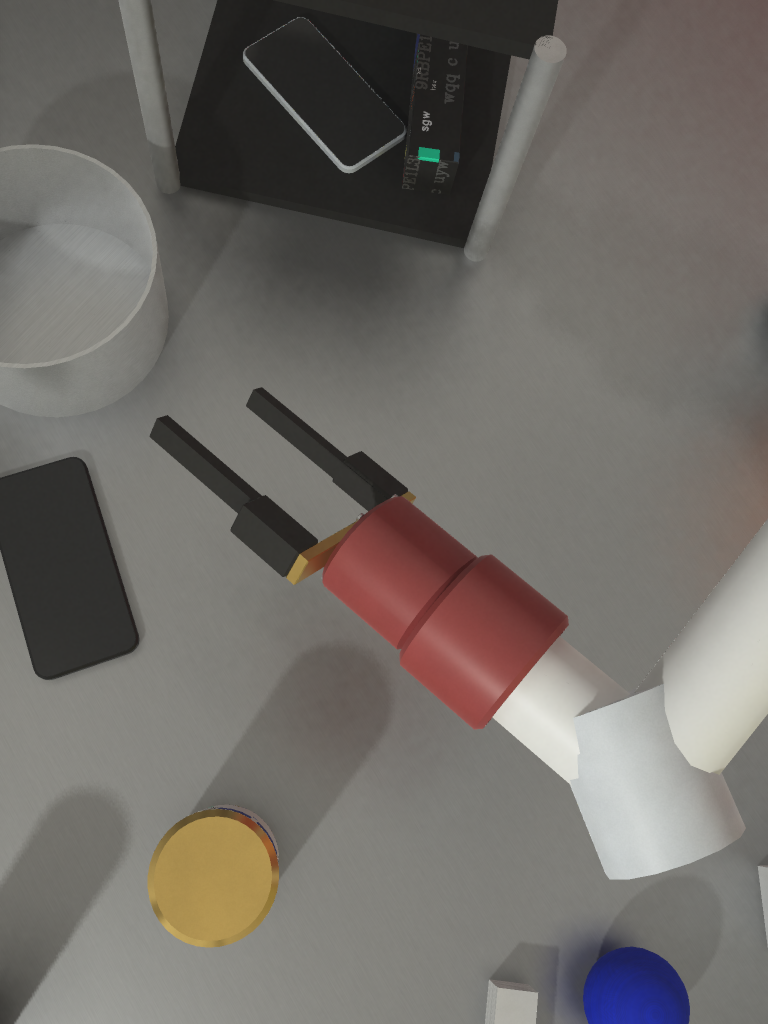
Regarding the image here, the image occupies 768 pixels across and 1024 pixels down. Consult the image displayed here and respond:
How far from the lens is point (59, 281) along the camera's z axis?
2.435 feet

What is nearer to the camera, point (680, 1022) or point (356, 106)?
point (680, 1022)

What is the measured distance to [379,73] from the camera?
816 mm

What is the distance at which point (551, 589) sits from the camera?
2.366 ft

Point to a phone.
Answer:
(63, 570)

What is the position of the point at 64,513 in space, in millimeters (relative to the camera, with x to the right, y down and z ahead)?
(-230, 1, 690)

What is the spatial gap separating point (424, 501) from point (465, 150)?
0.308 m

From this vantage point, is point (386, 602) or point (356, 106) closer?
point (386, 602)

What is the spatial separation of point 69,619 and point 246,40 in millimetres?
506

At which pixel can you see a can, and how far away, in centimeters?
(214, 876), 54.1 centimeters

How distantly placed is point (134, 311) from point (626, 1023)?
553 mm

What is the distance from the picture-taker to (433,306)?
0.775 meters

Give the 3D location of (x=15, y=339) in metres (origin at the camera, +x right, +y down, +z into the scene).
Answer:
(-0.280, -0.131, 0.726)

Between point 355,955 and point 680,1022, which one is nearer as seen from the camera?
point 680,1022

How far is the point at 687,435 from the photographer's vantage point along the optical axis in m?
0.768

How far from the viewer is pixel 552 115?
2.746 ft

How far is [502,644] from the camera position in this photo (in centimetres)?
43.6

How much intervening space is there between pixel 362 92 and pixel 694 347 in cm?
34.9

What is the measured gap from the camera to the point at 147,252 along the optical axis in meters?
0.730
